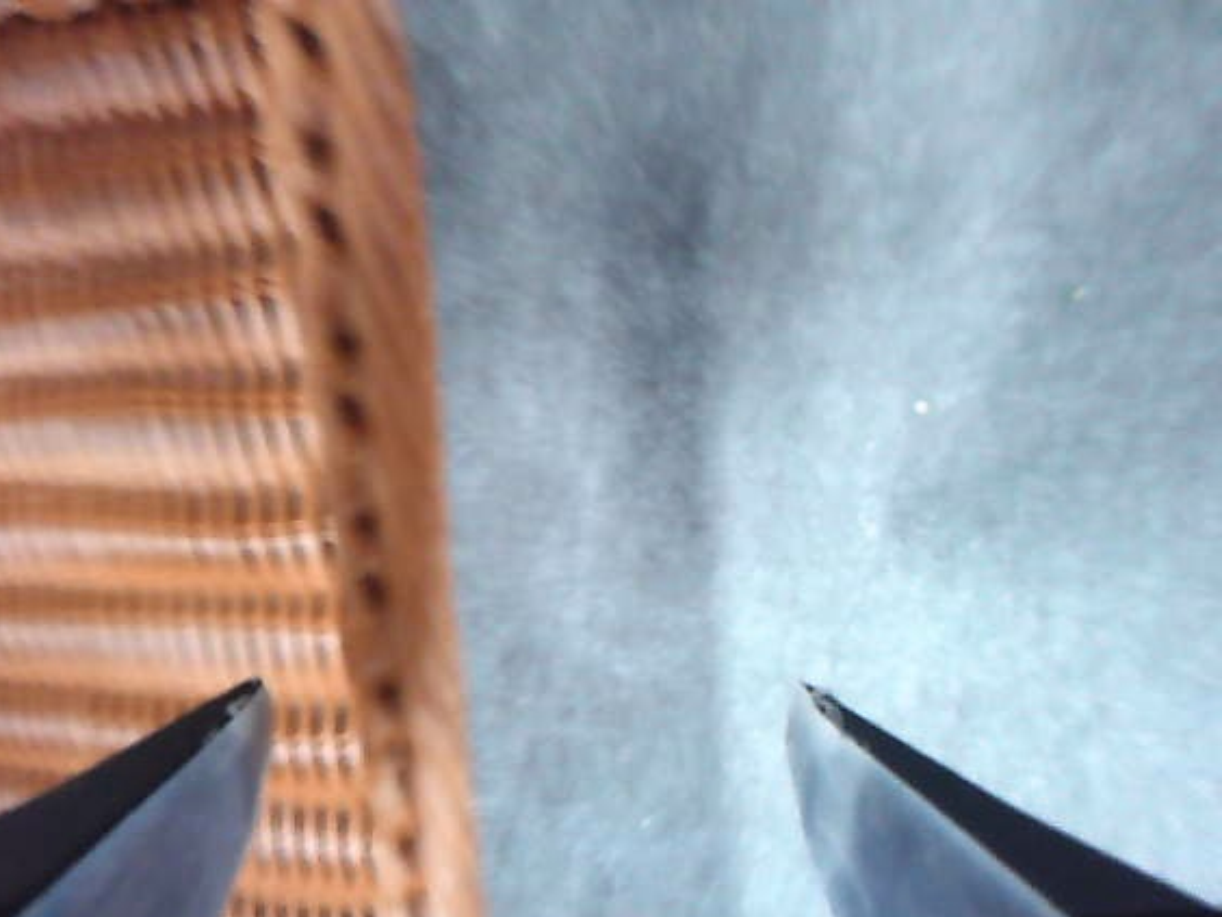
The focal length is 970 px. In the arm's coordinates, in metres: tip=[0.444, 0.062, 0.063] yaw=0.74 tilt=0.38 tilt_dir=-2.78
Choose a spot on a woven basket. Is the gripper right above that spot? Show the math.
Woven basket: pixel (141, 445)
Where the gripper would land: (627, 612)
Gap right in the image ≈ -0.090 m
Gap up in the image ≈ 0.026 m
Image right, in the arm's axes = (cos(yaw), sin(yaw)) = (cos(0.74), sin(0.74)) = (0.738, 0.674)
Image up, in the arm's axes = (-sin(yaw), cos(yaw)) = (-0.674, 0.738)
Move = gap right × image right + gap up × image up = -0.090 × (0.738, 0.674) + 0.026 × (-0.674, 0.738) = (-0.084, -0.041) m
Target = tip + move = (0.444, 0.062) + (-0.084, -0.041) = (0.360, 0.021) m
Distance to move = √((-0.084)² + (-0.041)²) = 0.093 m
Lined up (within 0.02 m)? 0.093 ≥ 0.02, so no
